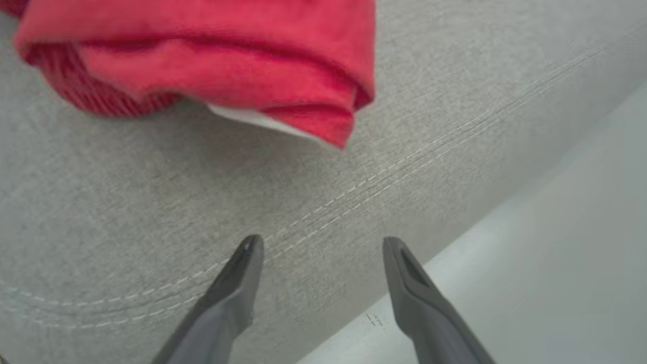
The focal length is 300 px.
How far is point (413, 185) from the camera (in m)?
0.165
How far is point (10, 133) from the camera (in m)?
0.125
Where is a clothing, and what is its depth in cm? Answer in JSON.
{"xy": [194, 55], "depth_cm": 7.6}
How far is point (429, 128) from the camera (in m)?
0.162
